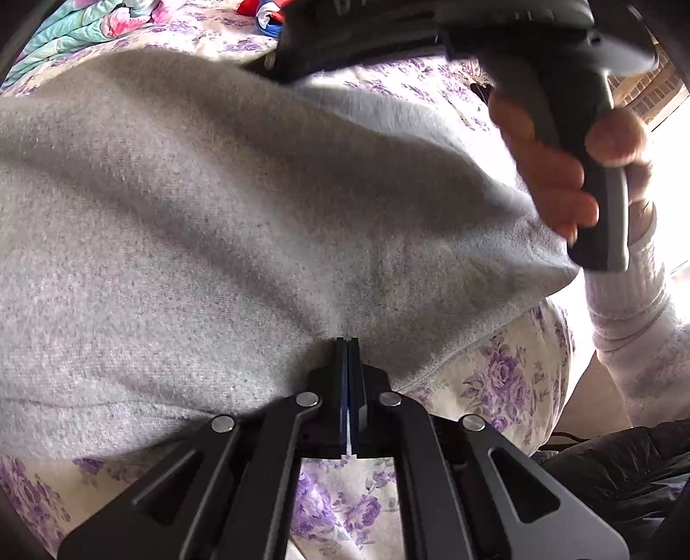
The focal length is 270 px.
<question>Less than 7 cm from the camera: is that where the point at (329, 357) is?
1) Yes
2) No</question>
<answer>2</answer>
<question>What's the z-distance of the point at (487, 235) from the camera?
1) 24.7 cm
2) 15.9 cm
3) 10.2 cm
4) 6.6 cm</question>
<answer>2</answer>
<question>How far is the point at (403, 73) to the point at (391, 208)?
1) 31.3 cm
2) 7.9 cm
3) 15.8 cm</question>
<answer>1</answer>
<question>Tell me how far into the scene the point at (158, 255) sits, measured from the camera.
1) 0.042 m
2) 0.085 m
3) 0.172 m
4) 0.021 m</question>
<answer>2</answer>
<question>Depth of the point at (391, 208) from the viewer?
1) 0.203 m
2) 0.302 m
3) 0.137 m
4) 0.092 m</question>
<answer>3</answer>
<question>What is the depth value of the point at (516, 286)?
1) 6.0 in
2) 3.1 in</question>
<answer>1</answer>
